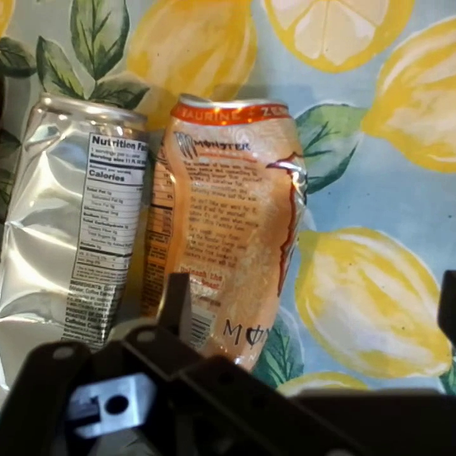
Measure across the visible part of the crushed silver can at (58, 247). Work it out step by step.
Physical span ≈ 6.4 cm
Endpoints: (3, 236), (130, 262)
Apparent span = √((130 - 3)² + (262 - 236)²) = 130 px
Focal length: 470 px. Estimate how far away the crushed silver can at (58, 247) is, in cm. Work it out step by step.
Distance = focal length · physical span / apparent span = 470 · 6.4 / 130 = 23.1 cm
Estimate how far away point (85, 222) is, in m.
0.231
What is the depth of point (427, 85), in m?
0.226
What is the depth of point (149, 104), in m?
0.263
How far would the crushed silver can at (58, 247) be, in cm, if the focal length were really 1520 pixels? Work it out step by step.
Distance = focal length · physical span / apparent span = 1520 · 6.4 / 130 = 74.8 cm
